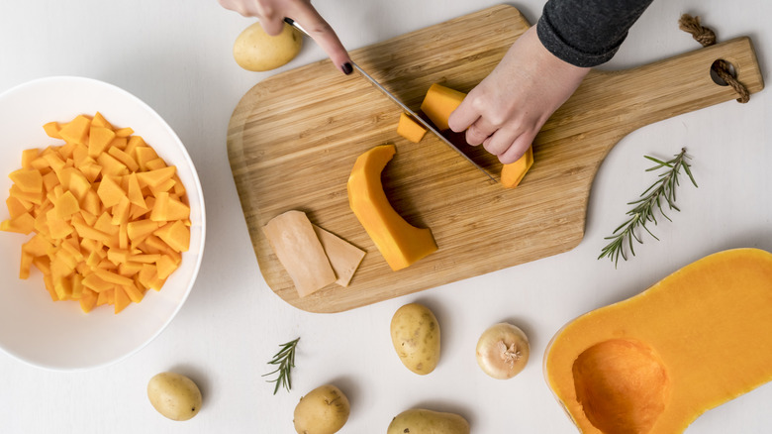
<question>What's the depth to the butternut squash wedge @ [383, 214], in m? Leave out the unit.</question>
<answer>0.600</answer>
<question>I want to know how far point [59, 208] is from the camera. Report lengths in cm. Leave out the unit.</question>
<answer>57.8</answer>
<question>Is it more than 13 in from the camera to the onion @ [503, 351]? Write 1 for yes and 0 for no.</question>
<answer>1</answer>
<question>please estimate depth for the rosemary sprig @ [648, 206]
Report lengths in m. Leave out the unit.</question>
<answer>0.629</answer>
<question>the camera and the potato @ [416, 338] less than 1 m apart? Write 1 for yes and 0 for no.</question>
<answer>1</answer>
